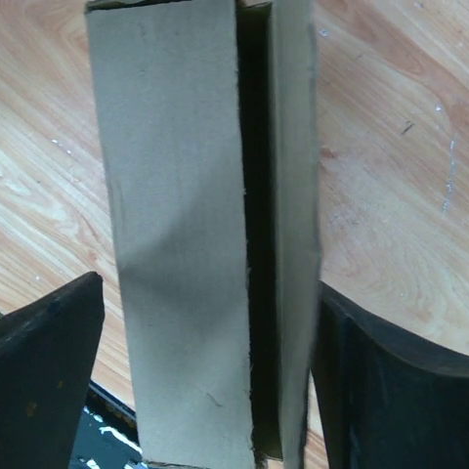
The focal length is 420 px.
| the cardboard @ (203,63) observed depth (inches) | 5 |
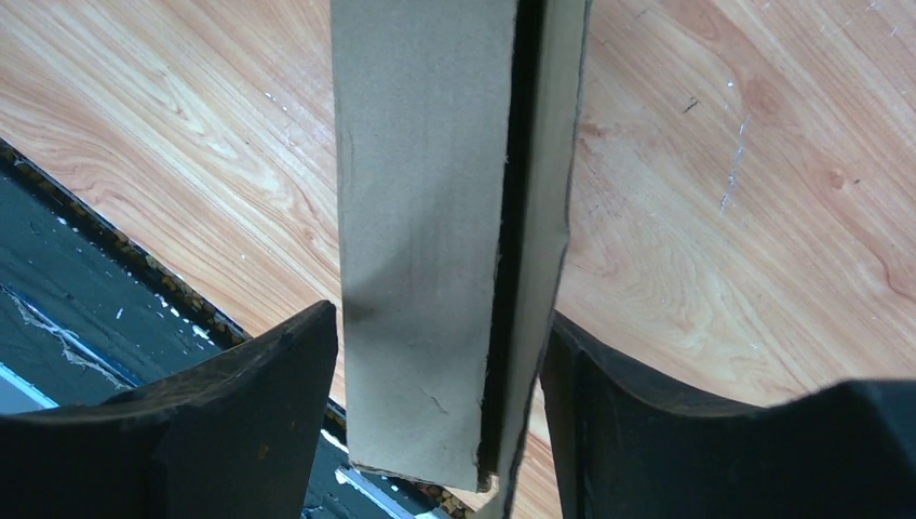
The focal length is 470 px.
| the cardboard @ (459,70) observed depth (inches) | 5 |
